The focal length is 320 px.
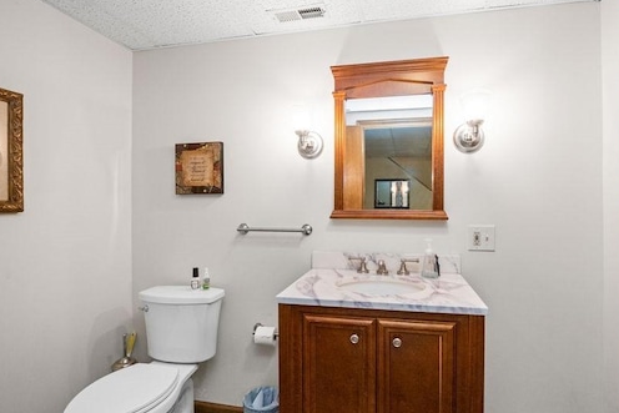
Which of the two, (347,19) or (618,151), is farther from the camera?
(347,19)

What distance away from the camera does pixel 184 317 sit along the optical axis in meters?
1.77

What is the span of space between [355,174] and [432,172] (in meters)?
0.41

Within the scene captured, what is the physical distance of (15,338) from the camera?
5.04 ft

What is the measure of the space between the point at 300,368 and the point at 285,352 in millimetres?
90

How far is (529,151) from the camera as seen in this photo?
1.52 meters

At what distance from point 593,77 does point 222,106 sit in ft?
6.46

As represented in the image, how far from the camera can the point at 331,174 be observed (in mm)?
1786

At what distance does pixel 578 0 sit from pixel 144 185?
2592 millimetres

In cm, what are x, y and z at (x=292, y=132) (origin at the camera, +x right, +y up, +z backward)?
(-9, 43, -184)

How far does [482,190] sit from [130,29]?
7.01 ft

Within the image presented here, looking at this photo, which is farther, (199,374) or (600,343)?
(199,374)

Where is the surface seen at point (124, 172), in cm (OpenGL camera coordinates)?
(-114, 21, -208)

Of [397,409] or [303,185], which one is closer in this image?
[397,409]

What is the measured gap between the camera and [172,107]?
2.04 meters

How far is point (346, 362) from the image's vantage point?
1.29 meters

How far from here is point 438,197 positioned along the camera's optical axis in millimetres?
1614

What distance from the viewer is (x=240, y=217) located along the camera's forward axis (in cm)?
193

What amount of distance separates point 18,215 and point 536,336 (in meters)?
2.51

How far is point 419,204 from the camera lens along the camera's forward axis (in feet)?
5.40

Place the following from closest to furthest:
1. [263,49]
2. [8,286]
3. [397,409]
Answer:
[397,409] < [8,286] < [263,49]

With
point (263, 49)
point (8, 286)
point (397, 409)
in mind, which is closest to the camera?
point (397, 409)

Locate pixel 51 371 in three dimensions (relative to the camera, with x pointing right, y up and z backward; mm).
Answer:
(-1251, -805, -1683)
